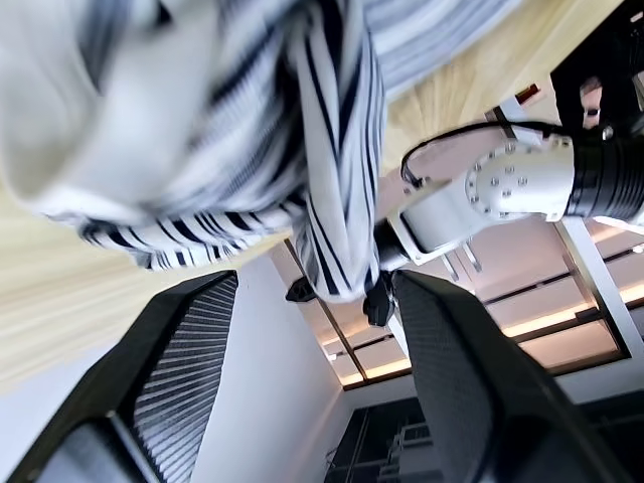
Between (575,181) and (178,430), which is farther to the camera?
(575,181)

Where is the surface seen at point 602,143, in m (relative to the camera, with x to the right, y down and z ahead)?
(0.204, -0.083, 0.220)

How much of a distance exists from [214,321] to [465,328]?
64 millimetres

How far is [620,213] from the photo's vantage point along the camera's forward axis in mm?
220

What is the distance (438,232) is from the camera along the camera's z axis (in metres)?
0.274

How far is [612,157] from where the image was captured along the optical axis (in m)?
0.214

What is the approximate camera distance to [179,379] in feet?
0.217

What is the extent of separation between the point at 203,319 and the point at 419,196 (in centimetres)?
25.4

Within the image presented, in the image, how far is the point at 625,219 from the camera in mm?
221

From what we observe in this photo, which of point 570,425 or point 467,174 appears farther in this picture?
point 467,174

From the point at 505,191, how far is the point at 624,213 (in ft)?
0.262

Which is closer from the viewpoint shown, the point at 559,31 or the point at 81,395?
the point at 81,395

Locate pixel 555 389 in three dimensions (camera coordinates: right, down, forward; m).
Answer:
(0.041, 0.023, 0.053)

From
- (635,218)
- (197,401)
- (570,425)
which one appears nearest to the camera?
(570,425)

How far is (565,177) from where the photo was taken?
22.4cm

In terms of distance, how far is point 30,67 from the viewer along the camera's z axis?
2.44 inches

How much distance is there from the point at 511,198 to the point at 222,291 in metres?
0.241

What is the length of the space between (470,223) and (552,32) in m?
0.248

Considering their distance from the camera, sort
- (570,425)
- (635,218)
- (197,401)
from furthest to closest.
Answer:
(635,218), (197,401), (570,425)

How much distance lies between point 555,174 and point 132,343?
27.9cm

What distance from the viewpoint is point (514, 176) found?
9.33 inches

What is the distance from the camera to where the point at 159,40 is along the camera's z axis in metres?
0.060

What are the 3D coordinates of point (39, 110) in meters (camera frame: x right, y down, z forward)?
(-0.063, -0.033, 0.067)
